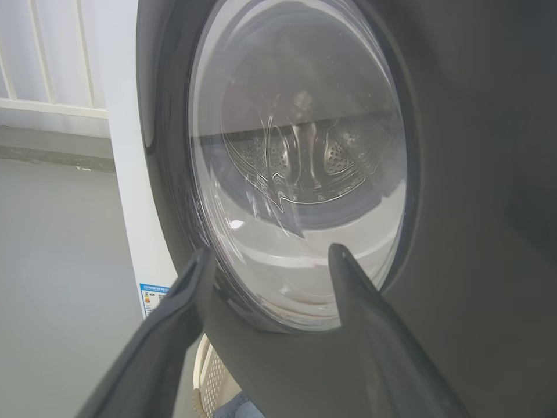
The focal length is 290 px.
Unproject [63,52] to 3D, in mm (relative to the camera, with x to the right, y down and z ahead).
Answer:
(-786, -572, 1001)

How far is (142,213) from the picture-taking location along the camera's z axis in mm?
469

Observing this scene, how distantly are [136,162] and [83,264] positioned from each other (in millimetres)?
495

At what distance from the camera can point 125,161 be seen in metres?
0.43

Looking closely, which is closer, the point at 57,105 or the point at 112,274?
the point at 112,274

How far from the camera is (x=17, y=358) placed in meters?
0.52

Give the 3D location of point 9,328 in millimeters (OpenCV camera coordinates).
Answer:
(-557, 247, 574)

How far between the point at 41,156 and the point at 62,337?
3.022 ft

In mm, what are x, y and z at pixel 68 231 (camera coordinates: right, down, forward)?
(-637, 67, 860)

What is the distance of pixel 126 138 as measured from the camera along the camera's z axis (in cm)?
40.9

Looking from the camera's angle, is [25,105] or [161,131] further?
[25,105]

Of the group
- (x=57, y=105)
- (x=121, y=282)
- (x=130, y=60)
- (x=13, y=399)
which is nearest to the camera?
(x=130, y=60)

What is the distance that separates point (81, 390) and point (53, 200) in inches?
29.28

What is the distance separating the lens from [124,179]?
0.44 metres

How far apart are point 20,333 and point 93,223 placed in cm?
40.1

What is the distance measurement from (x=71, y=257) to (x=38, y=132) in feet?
2.77

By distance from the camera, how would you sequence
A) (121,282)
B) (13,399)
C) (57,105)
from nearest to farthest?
1. (13,399)
2. (121,282)
3. (57,105)

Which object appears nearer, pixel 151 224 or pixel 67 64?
pixel 151 224

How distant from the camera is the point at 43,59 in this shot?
1.01 meters

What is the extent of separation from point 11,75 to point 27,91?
7.2 centimetres

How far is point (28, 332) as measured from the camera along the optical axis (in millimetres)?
573

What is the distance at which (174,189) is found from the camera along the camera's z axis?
391mm

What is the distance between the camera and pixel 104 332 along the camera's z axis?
59.9 cm
